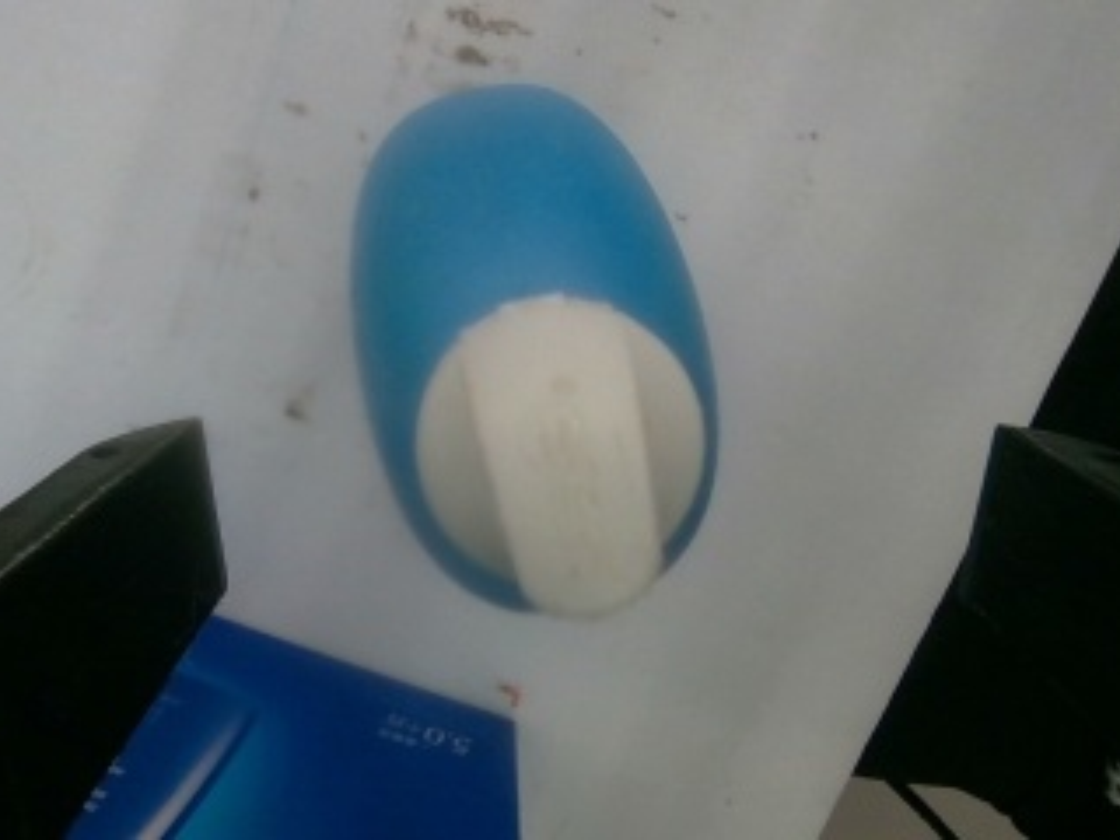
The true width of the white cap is 31 millimeters.
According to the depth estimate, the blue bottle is 79 millimeters from the camera.
